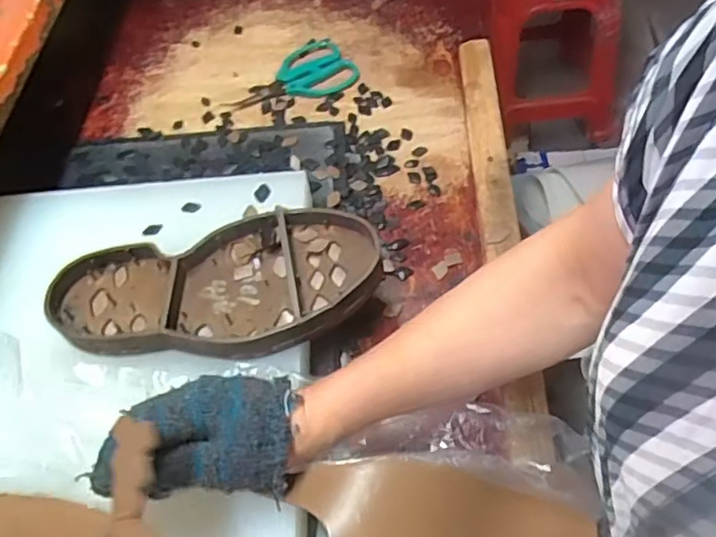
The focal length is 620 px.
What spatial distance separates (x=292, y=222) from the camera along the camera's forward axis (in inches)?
20.12

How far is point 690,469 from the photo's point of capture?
23.1 centimetres

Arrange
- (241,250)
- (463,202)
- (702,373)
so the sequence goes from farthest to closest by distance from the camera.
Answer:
1. (463,202)
2. (241,250)
3. (702,373)

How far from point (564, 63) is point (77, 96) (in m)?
1.668

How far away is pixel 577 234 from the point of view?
1.179 feet

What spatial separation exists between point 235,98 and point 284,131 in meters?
0.106

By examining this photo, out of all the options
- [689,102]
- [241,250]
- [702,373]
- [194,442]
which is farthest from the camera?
[241,250]

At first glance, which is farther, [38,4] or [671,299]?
[38,4]

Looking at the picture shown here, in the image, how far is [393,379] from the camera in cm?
38.1

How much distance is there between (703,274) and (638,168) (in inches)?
3.13

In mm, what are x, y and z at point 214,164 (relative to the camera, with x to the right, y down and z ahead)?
(-148, -108, 653)

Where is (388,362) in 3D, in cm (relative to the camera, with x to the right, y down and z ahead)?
(1.9, 5.8, 38.4)

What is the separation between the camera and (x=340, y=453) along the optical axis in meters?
0.411

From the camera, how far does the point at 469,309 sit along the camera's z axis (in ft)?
1.235

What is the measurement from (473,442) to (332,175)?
1.048ft

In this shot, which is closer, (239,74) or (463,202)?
(463,202)

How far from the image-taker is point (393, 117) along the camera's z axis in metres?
0.681

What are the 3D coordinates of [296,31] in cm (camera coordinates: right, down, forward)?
(-7.8, -30.3, 79.8)

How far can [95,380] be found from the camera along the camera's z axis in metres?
0.462

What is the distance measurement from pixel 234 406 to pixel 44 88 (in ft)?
1.867

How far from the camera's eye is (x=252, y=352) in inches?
18.17

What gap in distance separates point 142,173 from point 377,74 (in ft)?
0.939

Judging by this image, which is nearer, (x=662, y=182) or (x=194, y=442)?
(x=662, y=182)
